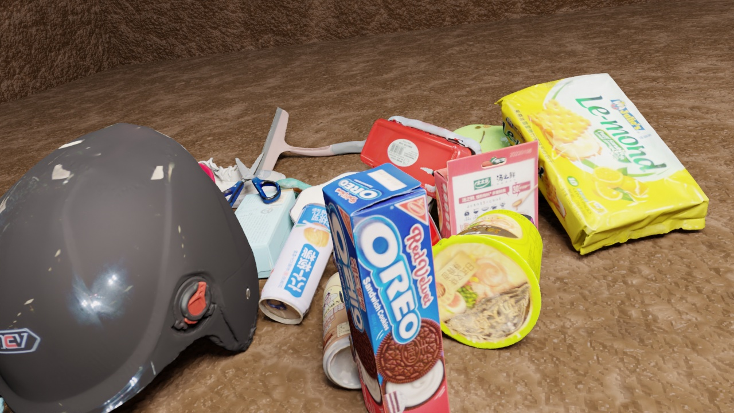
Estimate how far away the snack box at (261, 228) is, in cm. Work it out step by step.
Edges: (258, 194), (258, 278)
Actual span ≈ 11.4 cm
Span in pixels = 278 - 194 = 84 px
Focal length ≈ 530 px
Depth = focal length * actual span / span in pixels = 530 * 11.4 / 84 = 71.9 cm
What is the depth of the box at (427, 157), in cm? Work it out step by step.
Edges: (360, 152), (480, 147)
Actual span ≈ 16.8 cm
Span in pixels = sqrt((480 - 360)^2 + (152 - 147)^2) = 120 px
Depth = focal length * actual span / span in pixels = 530 * 16.8 / 120 = 74.2 cm
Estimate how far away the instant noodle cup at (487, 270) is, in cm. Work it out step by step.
Edges: (488, 211), (488, 348)
Actual span ≈ 13.6 cm
Span in pixels = 348 - 211 = 137 px
Depth = focal length * actual span / span in pixels = 530 * 13.6 / 137 = 52.6 cm
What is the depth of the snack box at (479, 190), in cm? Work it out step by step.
Edges: (435, 186), (537, 186)
Actual span ≈ 12.2 cm
Span in pixels = 537 - 435 = 102 px
Depth = focal length * actual span / span in pixels = 530 * 12.2 / 102 = 63.4 cm
